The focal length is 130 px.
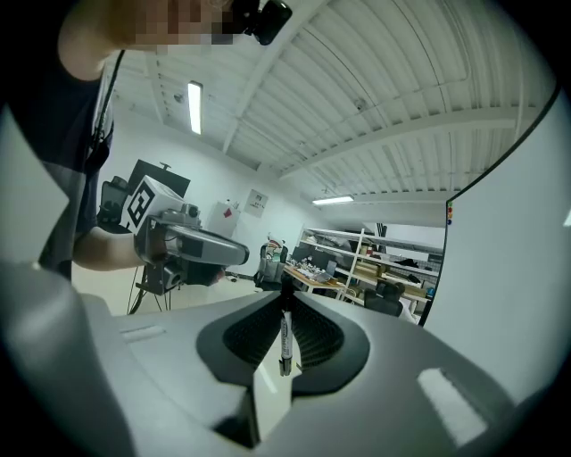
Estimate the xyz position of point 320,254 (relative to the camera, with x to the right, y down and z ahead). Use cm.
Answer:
(72.4, 63.0, 284.2)

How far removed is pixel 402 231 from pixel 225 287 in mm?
5533

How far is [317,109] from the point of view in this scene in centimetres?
136.4

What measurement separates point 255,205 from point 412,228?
5.07 m

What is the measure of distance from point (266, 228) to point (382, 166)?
274.0cm

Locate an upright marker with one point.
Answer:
(284, 344)

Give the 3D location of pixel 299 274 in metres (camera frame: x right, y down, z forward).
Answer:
(0.212, 0.868, 2.316)

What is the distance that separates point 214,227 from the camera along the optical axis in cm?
235.4

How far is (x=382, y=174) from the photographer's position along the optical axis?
2034 millimetres

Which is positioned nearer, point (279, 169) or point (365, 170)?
point (365, 170)

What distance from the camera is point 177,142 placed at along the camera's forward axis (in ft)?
7.03

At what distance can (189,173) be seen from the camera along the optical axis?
93.75 inches

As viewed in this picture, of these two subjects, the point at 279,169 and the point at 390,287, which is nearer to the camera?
the point at 390,287

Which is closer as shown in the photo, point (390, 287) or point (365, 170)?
point (390, 287)

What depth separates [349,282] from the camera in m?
2.43

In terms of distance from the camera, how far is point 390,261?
1.98 m

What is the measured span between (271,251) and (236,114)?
7.313 ft

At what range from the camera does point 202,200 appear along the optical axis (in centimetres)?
255.8
